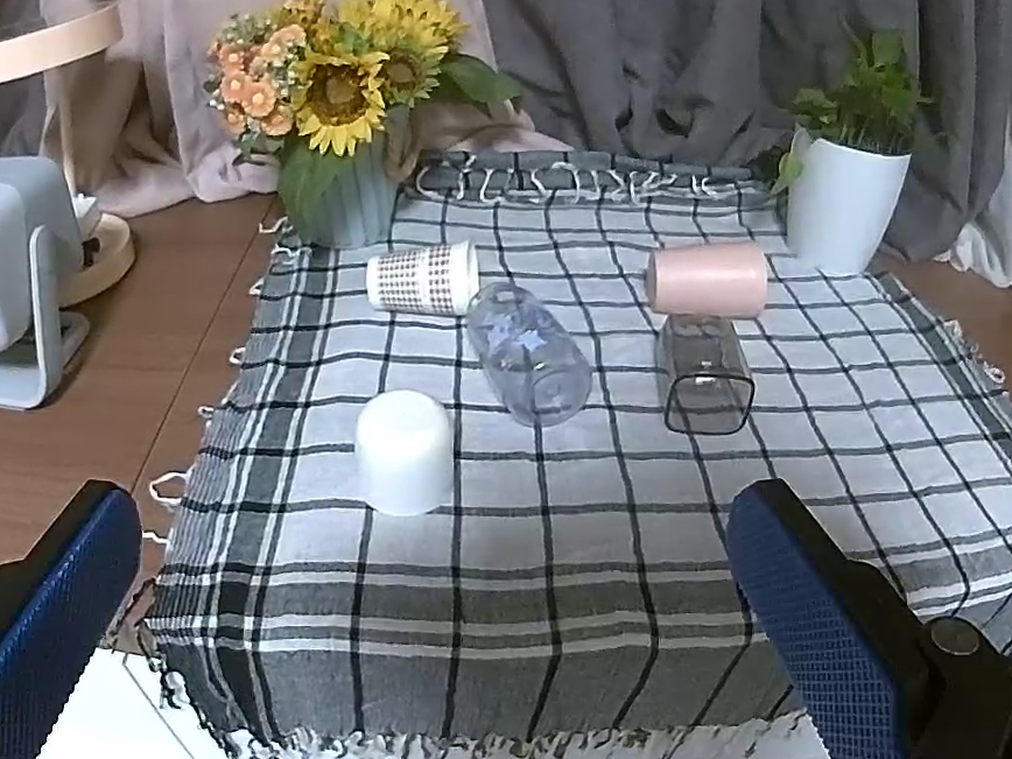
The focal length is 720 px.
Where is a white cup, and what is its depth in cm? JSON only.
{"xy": [402, 454], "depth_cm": 43.6}
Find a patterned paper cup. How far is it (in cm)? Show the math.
Position in the image: (423, 275)
Endpoints: (366, 288), (479, 277)
Span in the image = sqrt((479 - 366)^2 + (288 - 277)^2) = 114 px
True span ≈ 10.1 cm
Depth = focal length * true span / span in the image = 720 * 10.1 / 114 = 63.8 cm
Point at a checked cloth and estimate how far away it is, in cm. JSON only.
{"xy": [560, 576], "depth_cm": 40.8}
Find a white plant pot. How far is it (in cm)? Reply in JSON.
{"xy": [845, 203], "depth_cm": 66.4}
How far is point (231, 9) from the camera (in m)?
0.736
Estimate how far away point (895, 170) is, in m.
0.635
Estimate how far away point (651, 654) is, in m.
0.368
